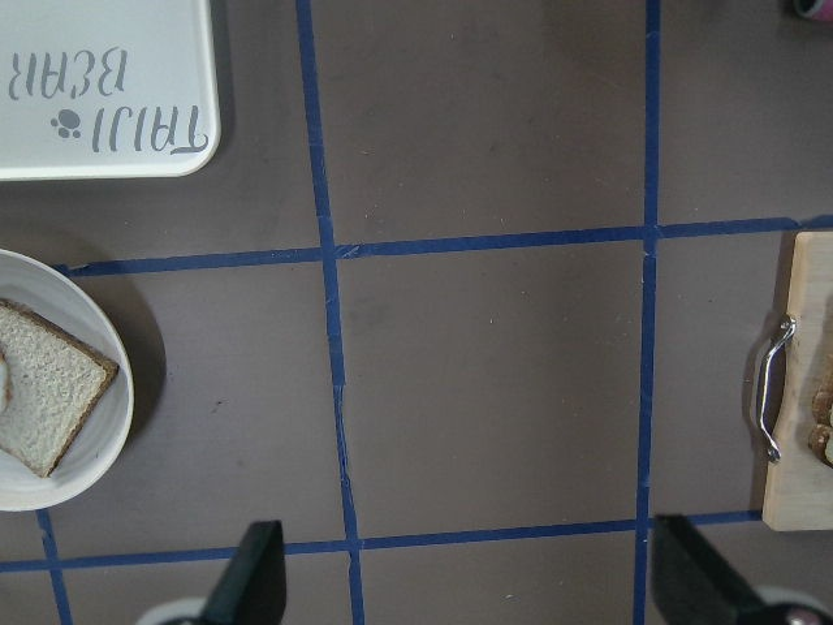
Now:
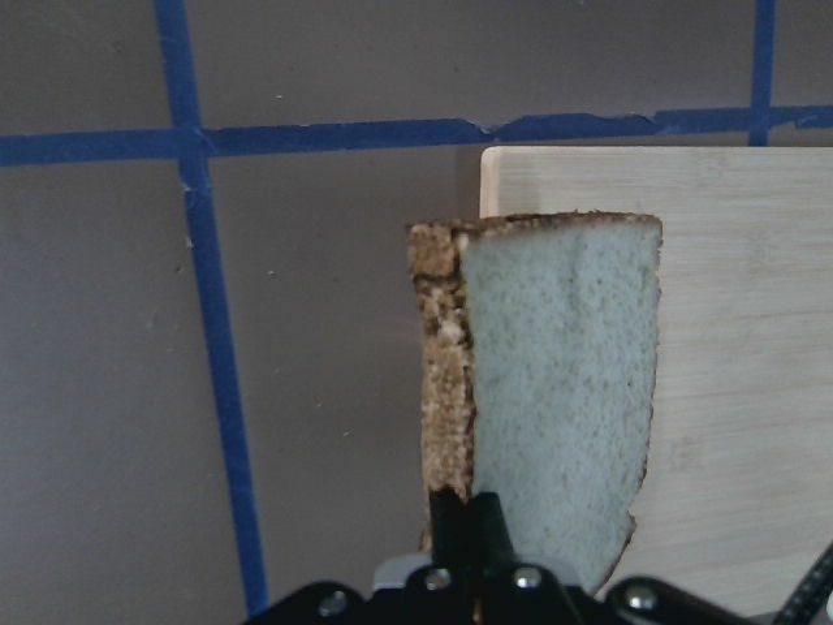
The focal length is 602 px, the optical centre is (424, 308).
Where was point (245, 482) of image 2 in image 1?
[649, 407]
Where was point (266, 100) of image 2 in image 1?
[689, 211]
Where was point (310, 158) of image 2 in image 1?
[706, 239]
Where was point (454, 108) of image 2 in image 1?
[783, 213]
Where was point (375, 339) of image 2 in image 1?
[727, 333]
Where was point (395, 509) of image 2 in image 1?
[725, 431]
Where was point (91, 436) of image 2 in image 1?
[580, 376]
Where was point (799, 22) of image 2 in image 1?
out of view
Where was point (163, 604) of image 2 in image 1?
[597, 471]
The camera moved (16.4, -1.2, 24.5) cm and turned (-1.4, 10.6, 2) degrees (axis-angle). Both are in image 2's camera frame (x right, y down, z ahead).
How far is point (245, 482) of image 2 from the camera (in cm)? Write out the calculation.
Same point in image 1: (649, 407)
Lens distortion: small
Corrected for the turn = (649, 407) rotated by (1.4, -10.6, -2) degrees = (531, 382)
Disparity in x = 531 - 245 = 286 px
Pixels from centre = 531 - 424 = 107 px
Depth = (focal length * move right - pixels from centre * move ahead) / disparity = (602 * 16.4 - 107 * 24.5) / 286 = (9872.8 - 2621.5) / 286 = 7251.3 / 286 = 25.4 cm
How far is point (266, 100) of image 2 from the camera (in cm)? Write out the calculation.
Same point in image 1: (689, 211)
Lens distortion: small
Corrected for the turn = (689, 211) rotated by (1.4, -10.6, -2) degrees = (562, 195)
Disparity in x = 562 - 266 = 296 px
Pixels from centre = 562 - 424 = 138 px
Depth = (focal length * move right - pixels from centre * move ahead) / disparity = (602 * 16.4 - 138 * 24.5) / 296 = (9872.8 - 3381) / 296 = 6491.8 / 296 = 21.9 cm
